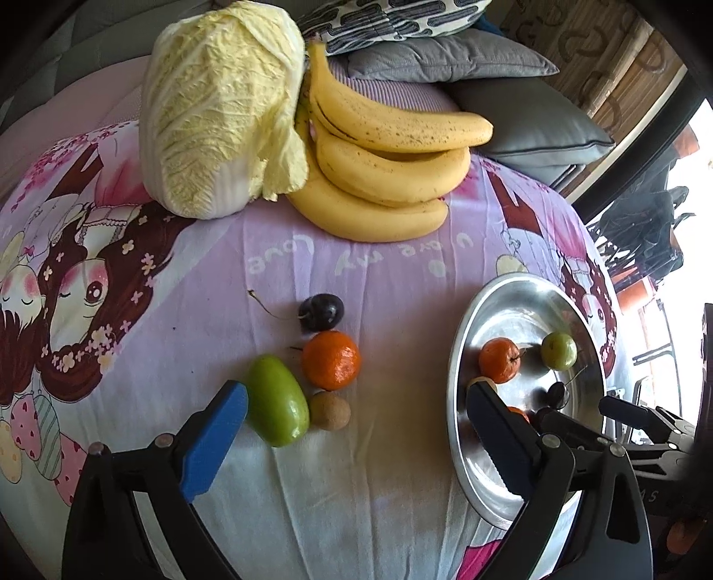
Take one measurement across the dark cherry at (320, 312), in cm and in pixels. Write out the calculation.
True span ≈ 3.1 cm
Edges: (298, 317), (344, 308)
Span in pixels = √((344 - 298)² + (317 - 308)²) = 47 px
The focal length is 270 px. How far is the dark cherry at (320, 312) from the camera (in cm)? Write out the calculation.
Depth = focal length × true span / span in pixels = 270 × 3.1 / 47 = 17.8 cm
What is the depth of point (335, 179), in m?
0.188
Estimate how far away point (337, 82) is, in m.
0.140
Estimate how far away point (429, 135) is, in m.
0.179
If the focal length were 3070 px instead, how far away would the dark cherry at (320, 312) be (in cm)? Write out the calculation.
Depth = focal length × true span / span in pixels = 3070 × 3.1 / 47 = 202.5 cm
